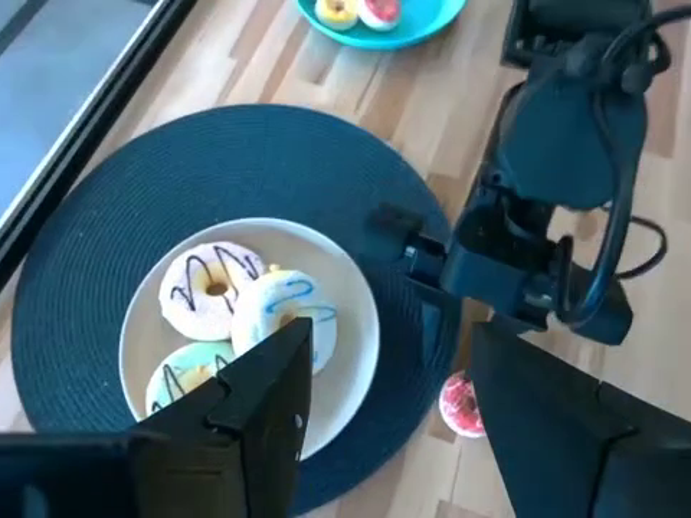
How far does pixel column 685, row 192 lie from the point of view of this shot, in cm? Roughly 44.0 cm
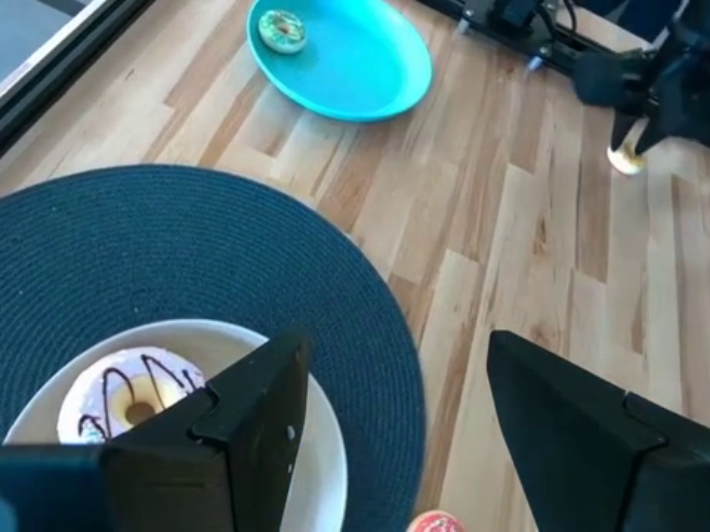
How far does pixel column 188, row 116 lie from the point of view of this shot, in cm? Roughly 44.6 cm
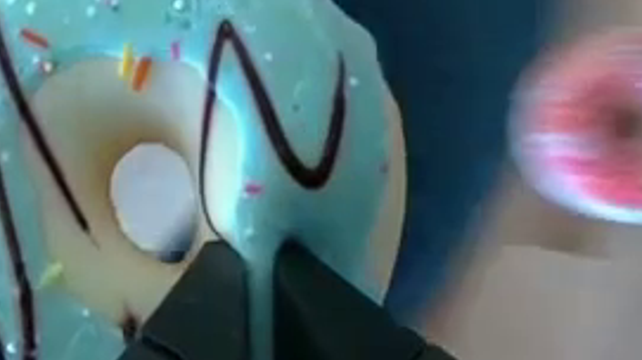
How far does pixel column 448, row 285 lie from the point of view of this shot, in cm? Roughly 22.1 cm
